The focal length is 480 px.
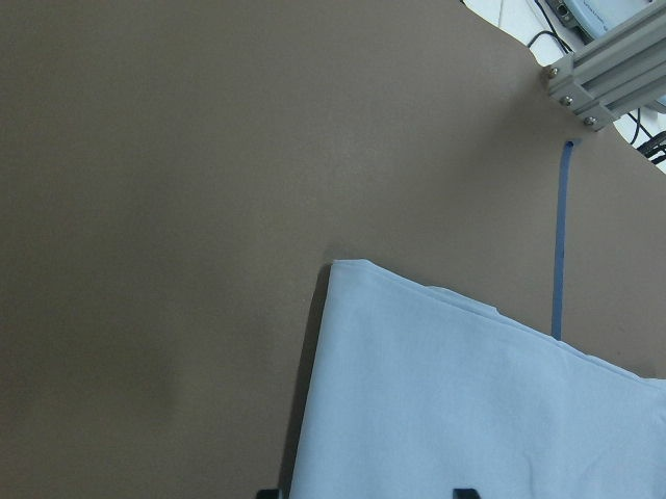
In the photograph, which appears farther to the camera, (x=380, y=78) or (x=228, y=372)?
(x=380, y=78)

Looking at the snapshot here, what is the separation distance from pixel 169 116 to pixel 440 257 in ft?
0.56

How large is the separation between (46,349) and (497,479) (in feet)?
0.78

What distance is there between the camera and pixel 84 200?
0.20 m

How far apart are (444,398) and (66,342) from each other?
19.0 centimetres

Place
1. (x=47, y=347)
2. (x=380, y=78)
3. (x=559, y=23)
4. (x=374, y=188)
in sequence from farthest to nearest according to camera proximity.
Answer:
(x=559, y=23), (x=380, y=78), (x=374, y=188), (x=47, y=347)

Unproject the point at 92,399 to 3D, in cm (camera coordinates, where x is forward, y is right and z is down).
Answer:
(18.3, -9.1, 5.6)

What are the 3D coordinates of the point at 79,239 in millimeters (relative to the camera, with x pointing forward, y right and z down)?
(195, -102, -5)

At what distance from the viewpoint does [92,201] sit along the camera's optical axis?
7.92 inches

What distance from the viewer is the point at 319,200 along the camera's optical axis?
261 millimetres

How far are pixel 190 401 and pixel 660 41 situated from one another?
38.1 cm

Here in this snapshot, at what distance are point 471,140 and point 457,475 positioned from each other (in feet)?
0.71

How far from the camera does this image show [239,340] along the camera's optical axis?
0.22m

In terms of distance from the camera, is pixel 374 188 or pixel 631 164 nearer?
pixel 374 188

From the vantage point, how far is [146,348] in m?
0.20

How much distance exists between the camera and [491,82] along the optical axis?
0.37m

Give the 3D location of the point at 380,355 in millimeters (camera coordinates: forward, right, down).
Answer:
(253, 24, 54)

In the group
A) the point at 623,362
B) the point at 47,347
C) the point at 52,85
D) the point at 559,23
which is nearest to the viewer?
the point at 47,347

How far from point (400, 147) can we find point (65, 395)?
0.22 meters

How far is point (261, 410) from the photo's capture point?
21.5cm

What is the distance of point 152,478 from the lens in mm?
187

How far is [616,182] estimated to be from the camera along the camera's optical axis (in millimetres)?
429

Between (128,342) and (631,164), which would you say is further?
(631,164)
